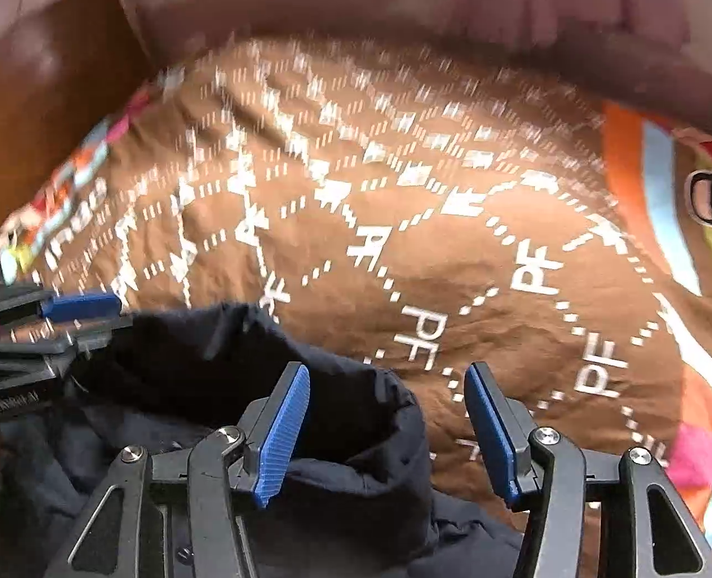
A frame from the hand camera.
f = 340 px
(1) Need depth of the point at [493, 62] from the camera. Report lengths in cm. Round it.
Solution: That's 51 cm.
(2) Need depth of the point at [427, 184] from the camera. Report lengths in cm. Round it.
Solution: That's 30 cm.
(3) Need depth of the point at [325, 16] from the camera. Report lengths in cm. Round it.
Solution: That's 66 cm.
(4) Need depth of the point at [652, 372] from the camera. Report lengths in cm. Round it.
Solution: That's 15 cm.
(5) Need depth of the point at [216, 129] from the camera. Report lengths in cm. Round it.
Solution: That's 44 cm.
